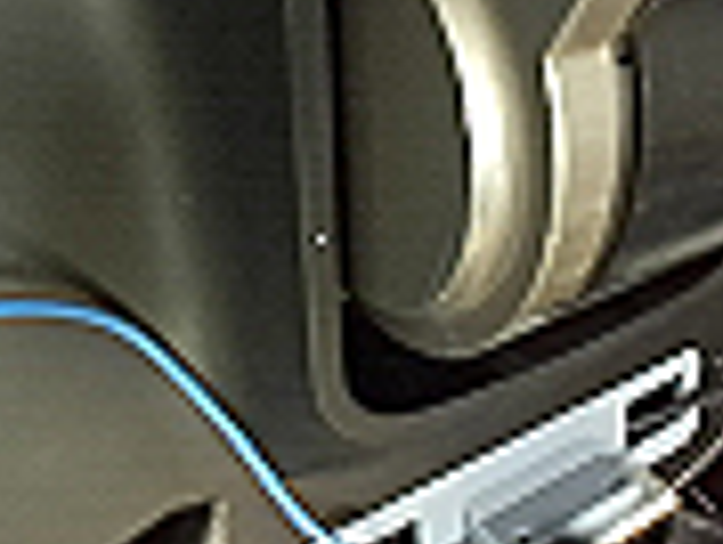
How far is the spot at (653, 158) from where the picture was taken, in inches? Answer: 5.8 inches.
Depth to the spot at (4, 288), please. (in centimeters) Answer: 18.0 centimeters.
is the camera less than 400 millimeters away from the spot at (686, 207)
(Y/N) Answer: Y.
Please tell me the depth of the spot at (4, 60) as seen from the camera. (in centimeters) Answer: 16.6 centimeters.
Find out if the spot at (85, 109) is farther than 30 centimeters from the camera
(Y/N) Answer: N.
